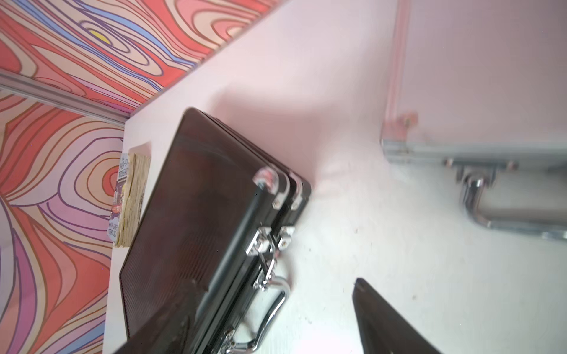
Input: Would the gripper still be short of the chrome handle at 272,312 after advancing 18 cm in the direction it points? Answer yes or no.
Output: no
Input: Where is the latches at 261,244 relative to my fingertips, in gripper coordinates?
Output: left 1.4 cm, down 4.7 cm, forward 7.6 cm
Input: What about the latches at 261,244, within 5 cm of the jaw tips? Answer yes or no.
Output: no
